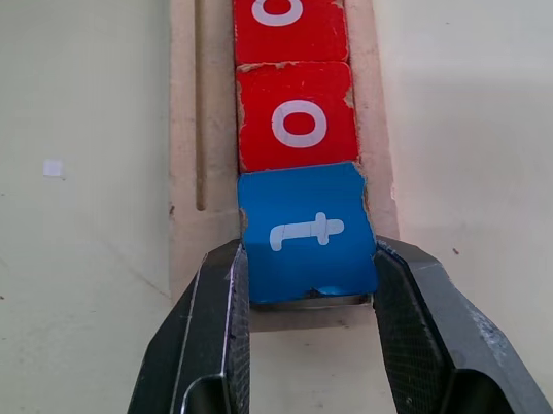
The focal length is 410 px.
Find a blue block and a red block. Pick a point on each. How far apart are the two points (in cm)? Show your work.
Blue block: at (308, 235), depth ≈ 9.4 cm
Red block: at (289, 19), depth ≈ 11.0 cm
Gap across the image ≈ 5.8 cm
Depth gap = 11.0 - 9.4 = 1.6 cm
Distance = √(gap across the image² + depth gap²) = √(5.8² + 1.6²) = 6.0 cm
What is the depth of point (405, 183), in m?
0.109
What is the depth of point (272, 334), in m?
0.101
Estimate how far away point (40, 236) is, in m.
0.108
